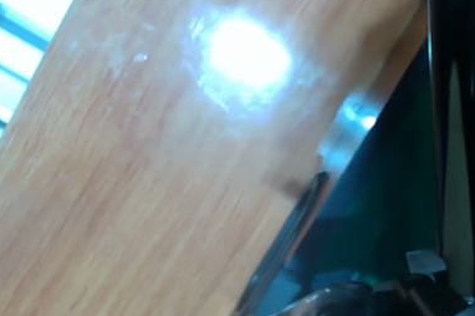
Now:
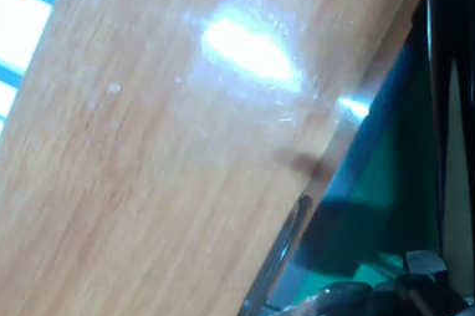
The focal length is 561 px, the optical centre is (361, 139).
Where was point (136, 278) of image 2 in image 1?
[144, 250]
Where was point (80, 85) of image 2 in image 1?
[107, 51]
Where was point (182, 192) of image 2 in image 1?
[198, 165]
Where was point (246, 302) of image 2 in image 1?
[254, 281]
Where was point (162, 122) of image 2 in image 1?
[184, 94]
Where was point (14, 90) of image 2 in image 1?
[40, 52]
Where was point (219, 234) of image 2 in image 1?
[232, 211]
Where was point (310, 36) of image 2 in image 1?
[336, 20]
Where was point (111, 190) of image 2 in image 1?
[127, 159]
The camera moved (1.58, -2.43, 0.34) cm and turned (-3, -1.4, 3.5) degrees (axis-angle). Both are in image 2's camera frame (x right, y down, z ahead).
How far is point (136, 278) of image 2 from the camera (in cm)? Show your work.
Match in image 1: (144, 250)
Lens distortion: small
Corrected for the turn = (144, 250) rotated by (3, 1.4, -3.5) degrees = (168, 231)
Disparity in y = 231 - 278 = -47 px
Pixels from centre = 231 - 139 = 92 px
Depth = (focal length × move down - pixels from centre × move ahead) / disparity = (561 × (-2.43) - 92 × 0.34) / (-47) = (-1363.23 - 31.28) / (-47) = -1394.51 / (-47) = 29.7 cm
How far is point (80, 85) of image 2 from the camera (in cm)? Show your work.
Match in image 1: (107, 51)
Lens distortion: small
Corrected for the turn = (107, 51) rotated by (3, 1.4, -3.5) degrees = (115, 37)
Disparity in y = 37 - 85 = -48 px
Pixels from centre = 37 - 139 = -102 px
Depth = (focal length × move down - pixels from centre × move ahead) / disparity = (561 × (-2.43) - (-102) × 0.34) / (-48) = (-1363.23 - (-34.68)) / (-48) = -1328.55 / (-48) = 27.7 cm
